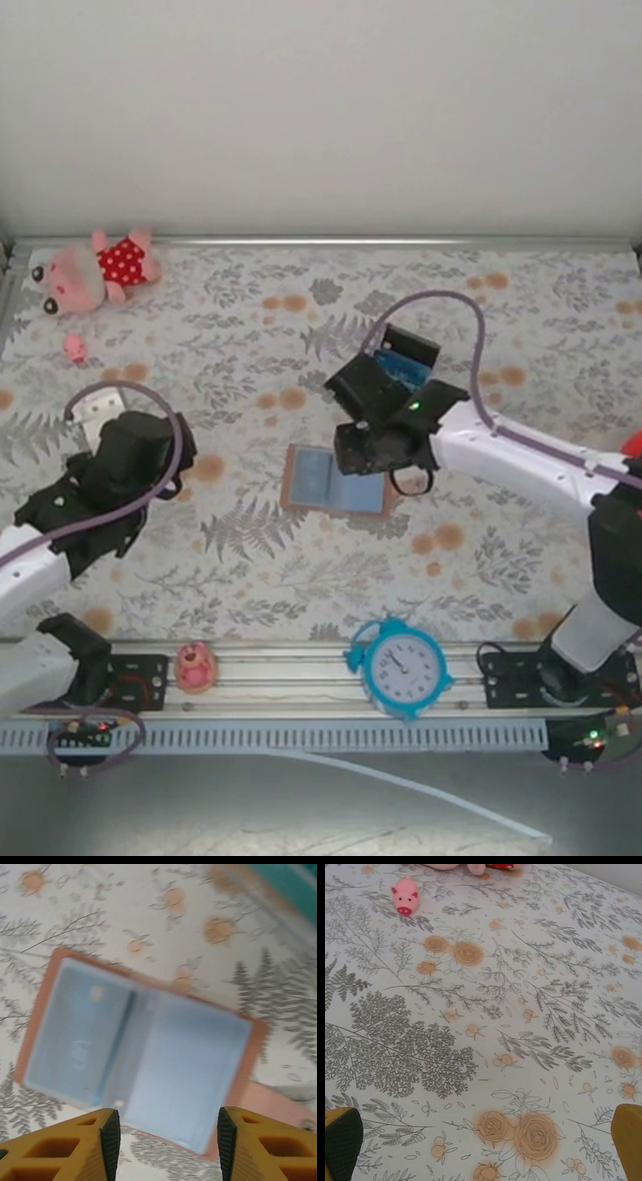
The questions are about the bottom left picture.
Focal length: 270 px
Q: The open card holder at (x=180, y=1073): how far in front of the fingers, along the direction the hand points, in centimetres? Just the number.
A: 8.1
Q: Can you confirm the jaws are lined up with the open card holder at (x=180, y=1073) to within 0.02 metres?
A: No
